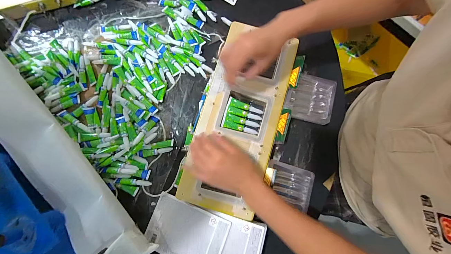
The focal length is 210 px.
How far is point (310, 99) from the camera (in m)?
0.470
